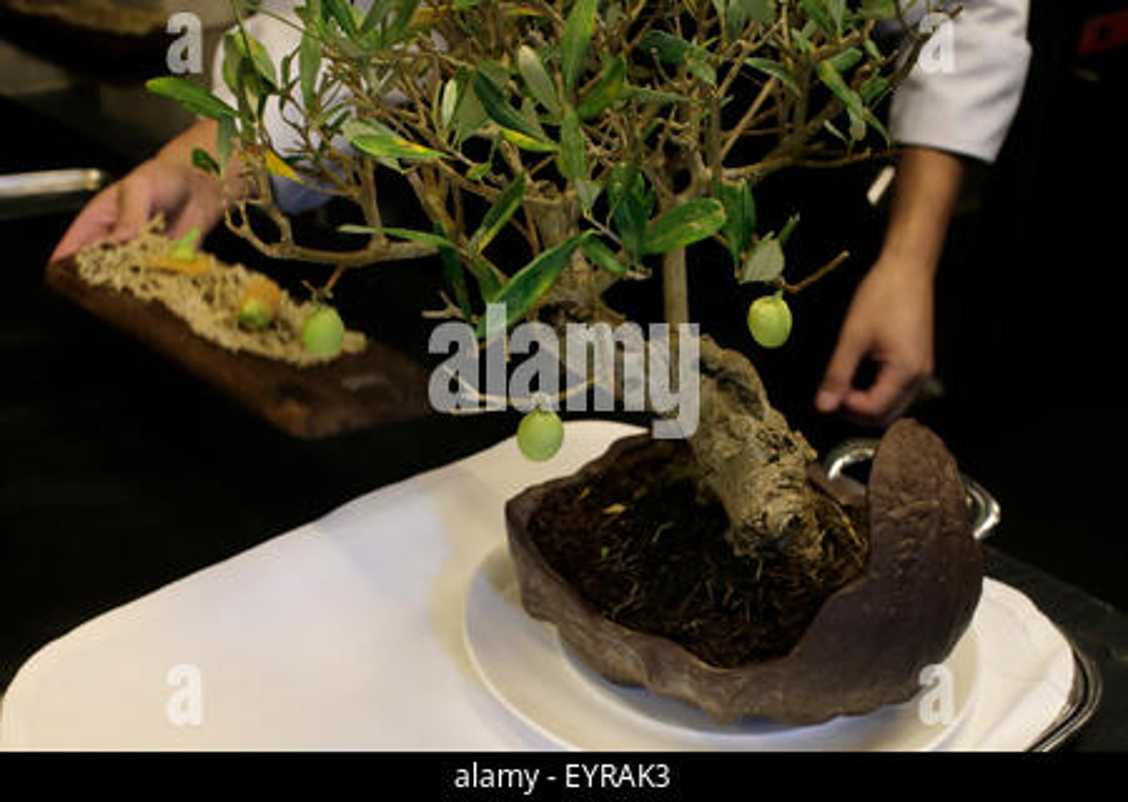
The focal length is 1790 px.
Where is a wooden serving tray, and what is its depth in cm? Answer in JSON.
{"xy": [264, 379], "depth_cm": 142.2}
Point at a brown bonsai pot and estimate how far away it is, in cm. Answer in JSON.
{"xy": [838, 632], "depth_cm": 96.0}
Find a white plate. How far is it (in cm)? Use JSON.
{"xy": [645, 713], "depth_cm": 105.1}
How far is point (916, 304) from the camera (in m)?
1.59
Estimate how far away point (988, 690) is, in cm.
106.5
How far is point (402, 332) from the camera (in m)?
1.53
